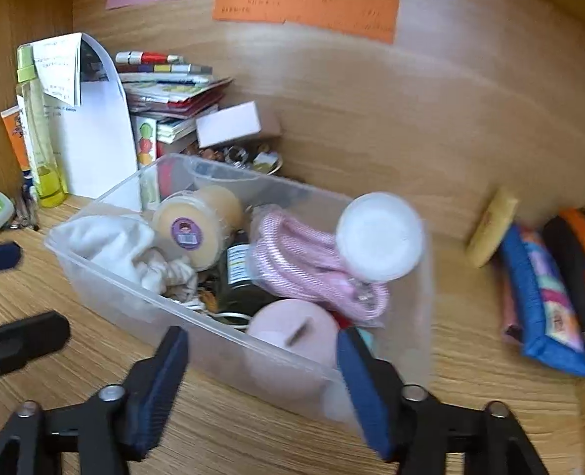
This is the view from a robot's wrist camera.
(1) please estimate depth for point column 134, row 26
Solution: about 305 millimetres
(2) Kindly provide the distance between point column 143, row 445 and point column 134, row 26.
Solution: about 462 millimetres
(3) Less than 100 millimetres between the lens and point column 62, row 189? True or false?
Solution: false
